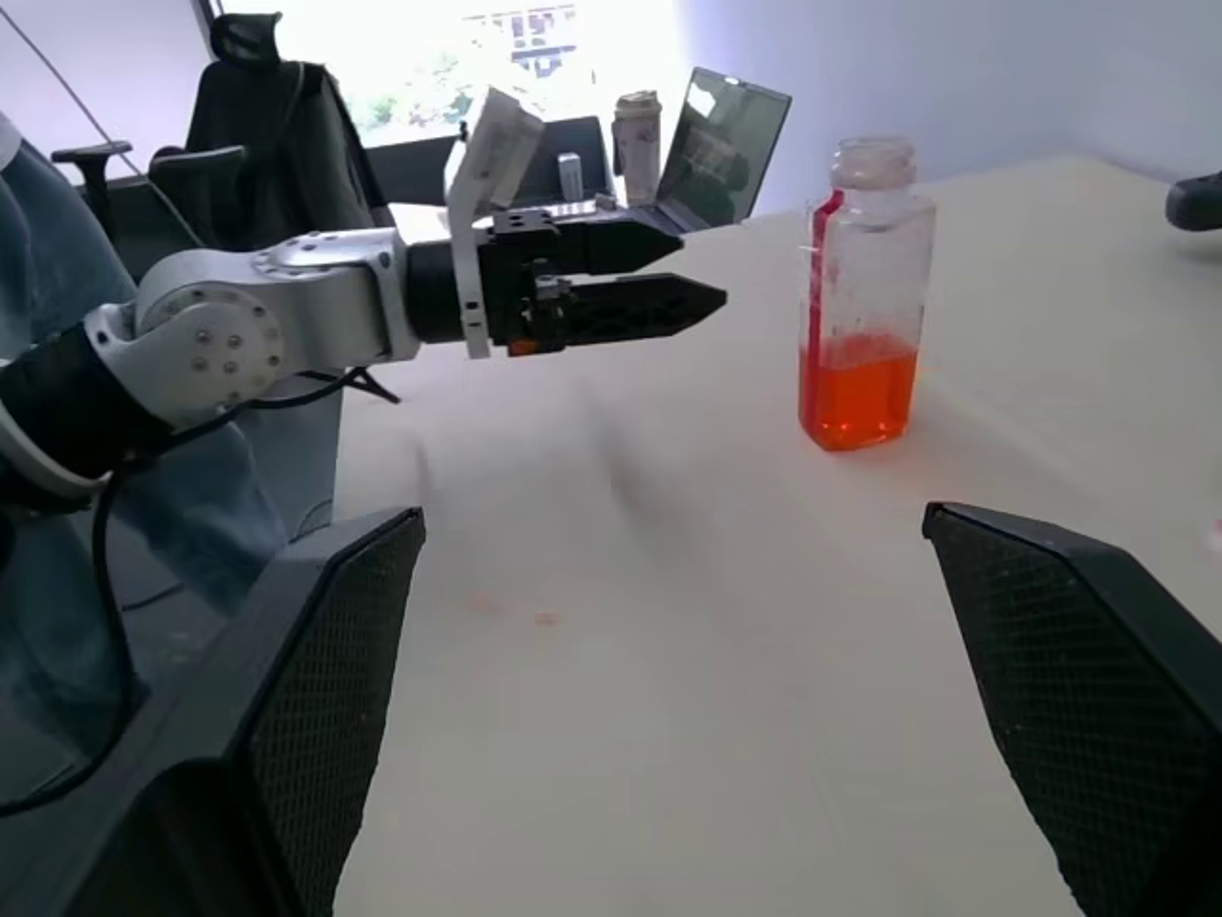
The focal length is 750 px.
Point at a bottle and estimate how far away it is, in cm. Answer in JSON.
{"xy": [871, 234], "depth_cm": 34.9}
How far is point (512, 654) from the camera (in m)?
0.316
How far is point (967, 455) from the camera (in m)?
0.396
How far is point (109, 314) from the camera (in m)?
0.323
